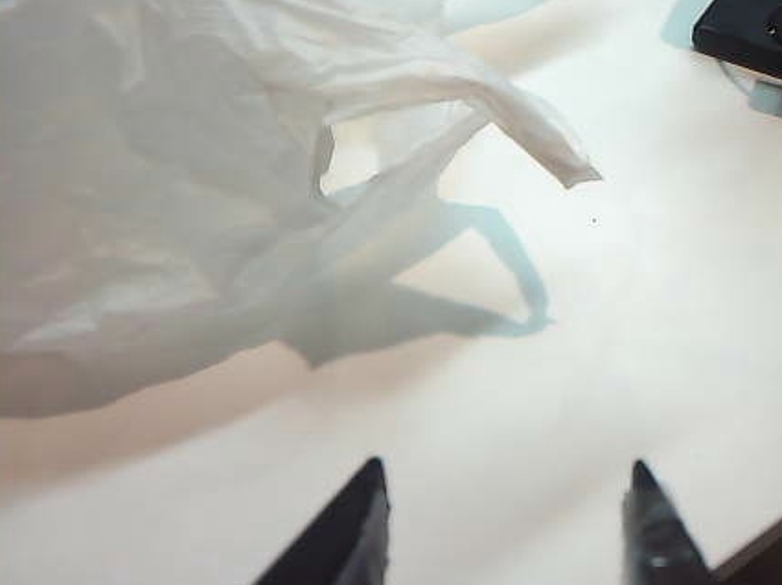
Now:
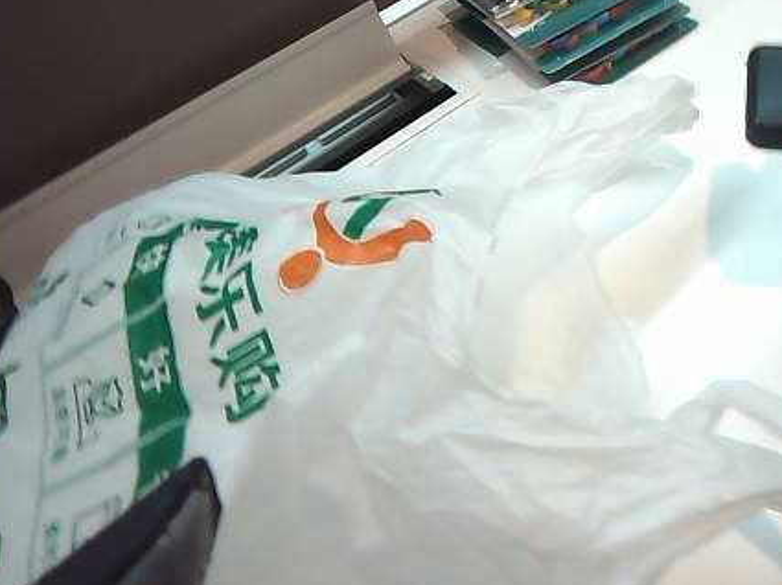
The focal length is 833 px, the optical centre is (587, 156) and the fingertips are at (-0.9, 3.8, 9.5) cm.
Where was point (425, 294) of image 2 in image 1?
out of view
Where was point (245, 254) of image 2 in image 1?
out of view
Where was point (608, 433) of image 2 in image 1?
[358, 14]
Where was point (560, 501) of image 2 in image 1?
[299, 48]
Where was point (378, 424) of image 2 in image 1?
out of view
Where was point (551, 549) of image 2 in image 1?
[278, 81]
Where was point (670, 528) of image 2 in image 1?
[384, 85]
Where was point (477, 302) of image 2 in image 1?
out of view
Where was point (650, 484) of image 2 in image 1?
[380, 55]
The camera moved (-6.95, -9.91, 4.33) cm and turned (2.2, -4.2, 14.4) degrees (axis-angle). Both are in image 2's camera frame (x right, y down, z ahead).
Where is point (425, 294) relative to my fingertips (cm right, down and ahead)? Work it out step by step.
Same point in image 1: out of view, so can't triangulate
Depth ≈ 26.0 cm
Right of the camera = (x − centre x) × depth / focal length = (425 − 587) × 26.0 / 833 = -5.1 cm
Down from the camera = (y − centre y) × depth / focal length = (294 − 156) × 26.0 / 833 = 4.3 cm
From the fingertips = (right, down, depth) − fingertips = (-5.1, 4.3, 26.0) − (-0.9, 3.8, 9.5) = (-4.2, 0.5, 16.5) cm
Would closing now pinch that exact spot? no
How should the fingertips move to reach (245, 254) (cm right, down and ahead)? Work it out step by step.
Same point in image 1: out of view, so can't triangulate
Depth ≈ 32.0 cm
Right of the camera = (x − centre x) × depth / focal length = (245 − 587) × 32.0 / 833 = -13.1 cm
Down from the camera = (y − centre y) × depth / focal length = (254 − 156) × 32.0 / 833 = 3.8 cm
From the fingertips = (right, down, depth) − fingertips = (-13.1, 3.8, 32.0) − (-0.9, 3.8, 9.5) = (-12.2, 0.0, 22.5) cm
Would closing now pinch that exact spot? no
